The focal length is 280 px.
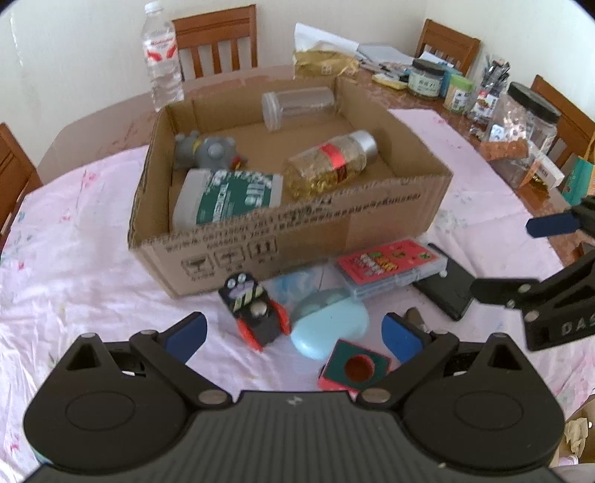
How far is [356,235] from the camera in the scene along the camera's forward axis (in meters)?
0.21

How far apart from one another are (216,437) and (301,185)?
0.689 ft

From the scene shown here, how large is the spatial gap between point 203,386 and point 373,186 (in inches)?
6.18

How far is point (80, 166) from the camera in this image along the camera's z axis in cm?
34.6

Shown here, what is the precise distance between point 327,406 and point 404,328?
0.222 ft

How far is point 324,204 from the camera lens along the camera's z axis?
17.6 cm

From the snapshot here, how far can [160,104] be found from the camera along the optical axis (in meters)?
0.41

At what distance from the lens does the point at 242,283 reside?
173 mm

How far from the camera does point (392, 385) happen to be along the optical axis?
63 mm

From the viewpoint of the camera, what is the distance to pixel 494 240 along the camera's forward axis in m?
0.25

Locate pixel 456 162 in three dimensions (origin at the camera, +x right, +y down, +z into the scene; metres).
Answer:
(0.232, -0.123, 0.332)

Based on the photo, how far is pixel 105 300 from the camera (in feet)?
0.69

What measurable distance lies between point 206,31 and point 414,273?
46.78 inches

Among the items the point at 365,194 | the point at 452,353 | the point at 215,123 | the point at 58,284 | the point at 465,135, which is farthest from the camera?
the point at 465,135

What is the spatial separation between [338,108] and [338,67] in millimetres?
170

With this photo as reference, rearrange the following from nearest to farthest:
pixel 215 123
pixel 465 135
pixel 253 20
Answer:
1. pixel 215 123
2. pixel 465 135
3. pixel 253 20

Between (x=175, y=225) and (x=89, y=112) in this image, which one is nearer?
(x=175, y=225)

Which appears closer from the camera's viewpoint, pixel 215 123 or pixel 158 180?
pixel 158 180

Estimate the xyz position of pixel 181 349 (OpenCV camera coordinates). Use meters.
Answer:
(-0.049, 0.044, 0.108)

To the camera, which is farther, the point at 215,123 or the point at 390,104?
the point at 390,104

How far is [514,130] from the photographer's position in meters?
0.29

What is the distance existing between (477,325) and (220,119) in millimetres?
381

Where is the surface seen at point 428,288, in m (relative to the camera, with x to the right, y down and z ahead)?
(0.113, 0.033, 0.213)
